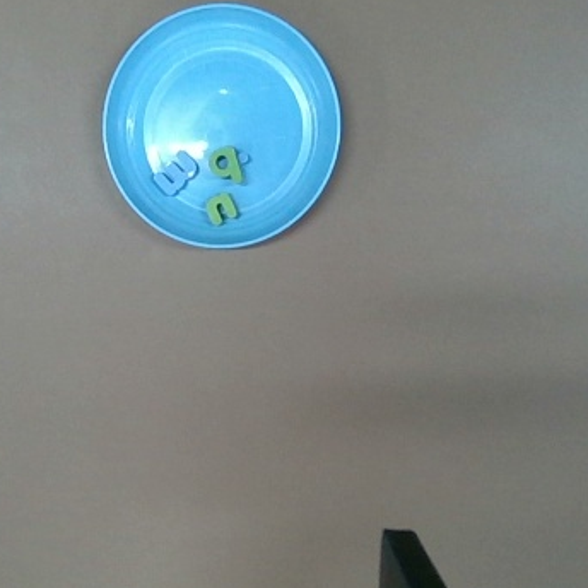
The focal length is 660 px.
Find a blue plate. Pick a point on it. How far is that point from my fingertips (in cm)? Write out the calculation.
Where the fingertips would meet: at (184, 567), depth: about 16.4 cm
Blue plate: at (223, 86), depth: about 56.5 cm
Ahead = object depth - fingertip depth = 56.5 - 16.4 = 40.1 cm
Right of the fingertips: about 0.8 cm
Down from the fingertips: about -25.9 cm
Distance = sqrt(ahead^2 + right^2 + down^2) = sqrt(40.1^2 + 0.8^2 + (-25.9)^2) = 47.7 cm
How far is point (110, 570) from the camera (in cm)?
64.5
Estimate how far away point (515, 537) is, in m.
0.617
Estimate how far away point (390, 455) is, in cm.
61.2
